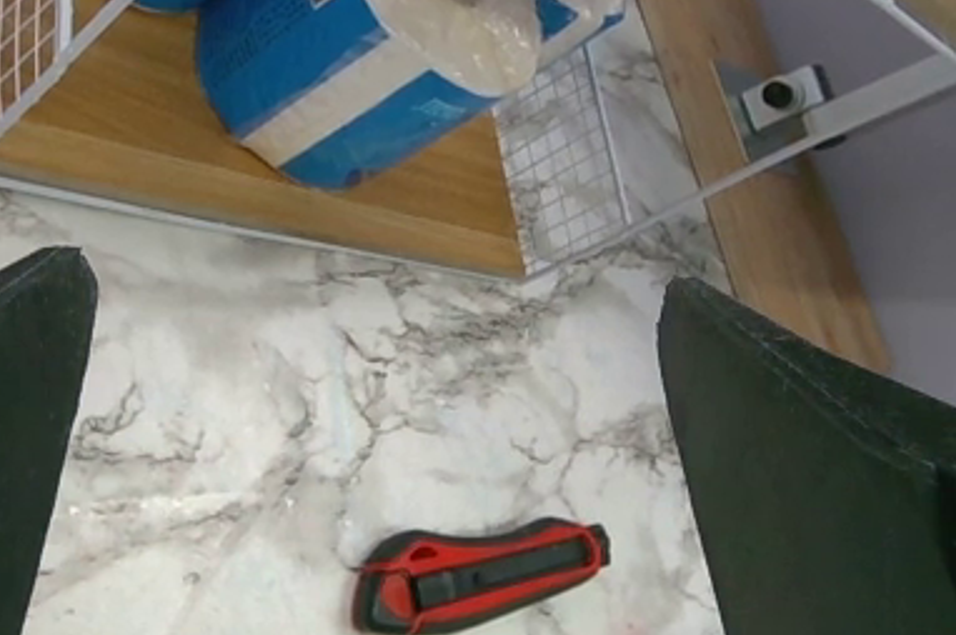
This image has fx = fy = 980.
width of the red-and-black utility knife near (426, 581) in scene ... 3 centimeters.
distance camera to the red-and-black utility knife near (426, 581) ... 39 centimeters.
